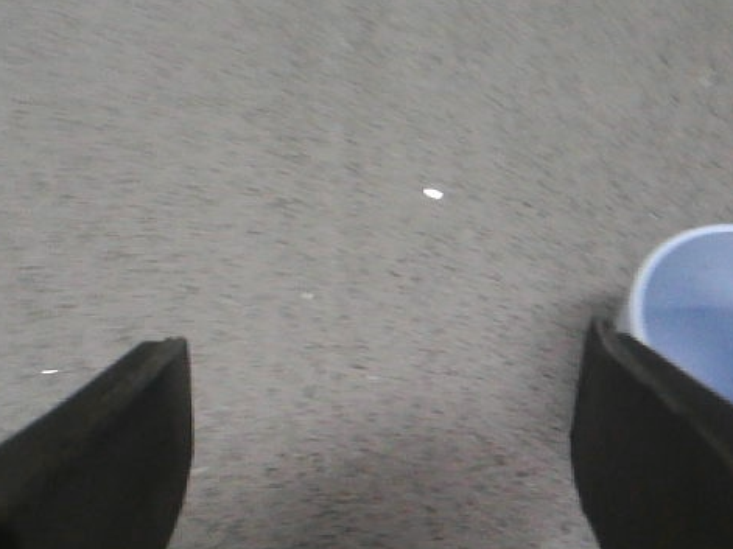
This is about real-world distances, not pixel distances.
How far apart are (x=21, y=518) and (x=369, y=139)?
0.352 m

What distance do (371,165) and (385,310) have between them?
8.6 centimetres

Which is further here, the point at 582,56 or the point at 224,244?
the point at 582,56

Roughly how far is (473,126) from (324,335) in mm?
149

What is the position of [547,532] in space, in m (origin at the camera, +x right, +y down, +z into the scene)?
(0.071, 0.101, 0.311)

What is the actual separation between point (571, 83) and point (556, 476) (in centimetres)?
22.6

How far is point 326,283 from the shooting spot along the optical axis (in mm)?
365

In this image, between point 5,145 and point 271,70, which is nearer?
point 5,145

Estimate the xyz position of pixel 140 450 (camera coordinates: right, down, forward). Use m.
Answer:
(-0.028, 0.021, 0.097)

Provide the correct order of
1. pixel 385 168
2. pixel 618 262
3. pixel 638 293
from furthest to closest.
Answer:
pixel 385 168, pixel 618 262, pixel 638 293

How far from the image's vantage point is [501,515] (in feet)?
1.031

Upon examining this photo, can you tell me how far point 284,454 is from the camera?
325 millimetres

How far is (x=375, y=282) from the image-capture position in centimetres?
36.5

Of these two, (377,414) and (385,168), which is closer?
(377,414)

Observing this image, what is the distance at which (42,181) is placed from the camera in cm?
39.2

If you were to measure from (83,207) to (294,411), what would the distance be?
0.153m

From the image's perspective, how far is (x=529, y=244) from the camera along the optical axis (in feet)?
1.238

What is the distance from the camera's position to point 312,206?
0.387 meters

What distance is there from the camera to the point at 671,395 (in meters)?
0.092

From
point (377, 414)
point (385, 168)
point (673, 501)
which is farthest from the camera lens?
point (385, 168)

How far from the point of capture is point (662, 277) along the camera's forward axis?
0.266m

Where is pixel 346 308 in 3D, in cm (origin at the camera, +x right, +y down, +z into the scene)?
(-0.9, 1.6, 35.8)

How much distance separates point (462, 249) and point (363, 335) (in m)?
0.067
